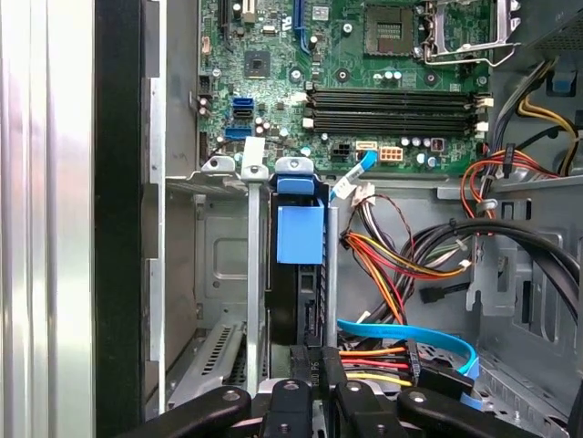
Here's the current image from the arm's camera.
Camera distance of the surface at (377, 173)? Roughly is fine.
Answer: about 31 centimetres
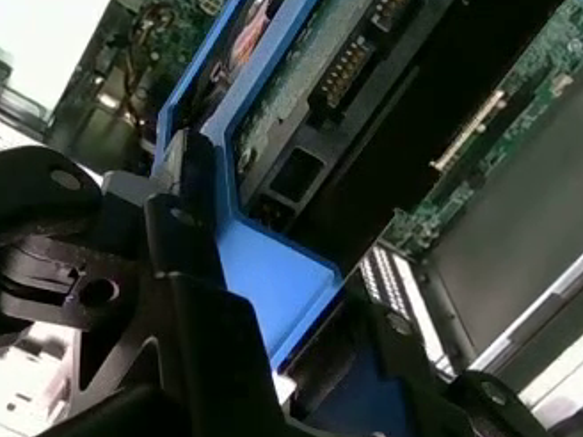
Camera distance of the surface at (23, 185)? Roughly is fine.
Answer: about 10 centimetres
